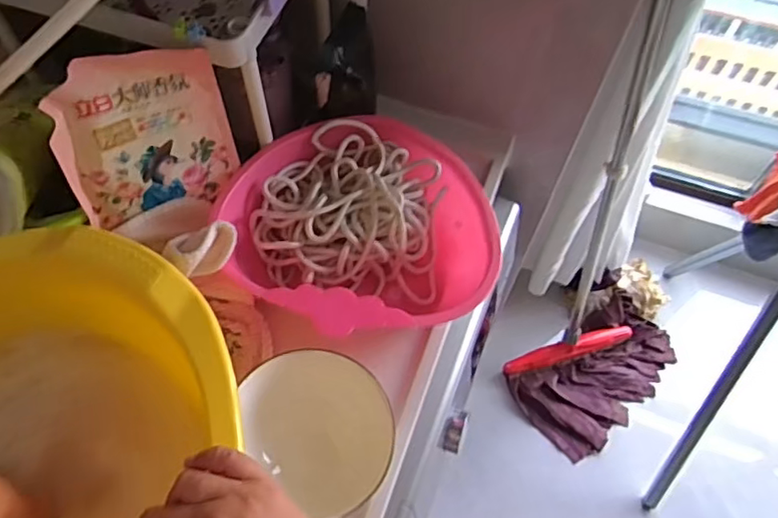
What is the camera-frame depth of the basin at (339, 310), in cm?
61.2
